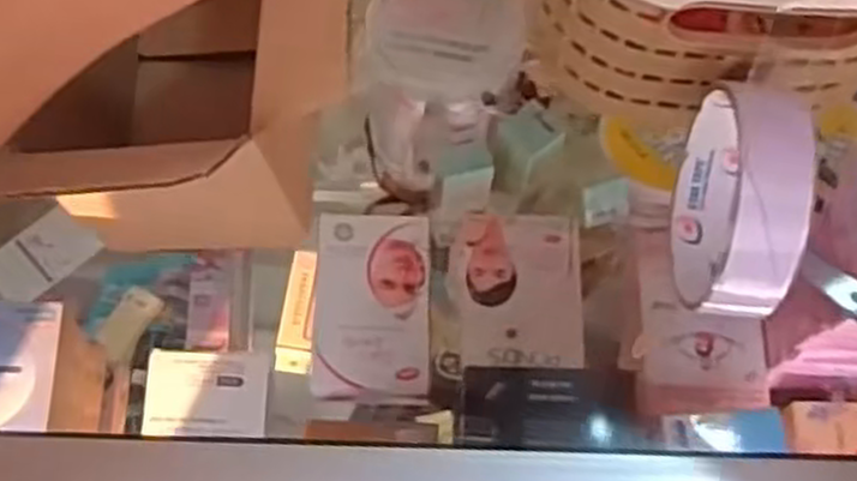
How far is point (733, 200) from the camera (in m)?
0.324
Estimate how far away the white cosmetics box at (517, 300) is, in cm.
57.6
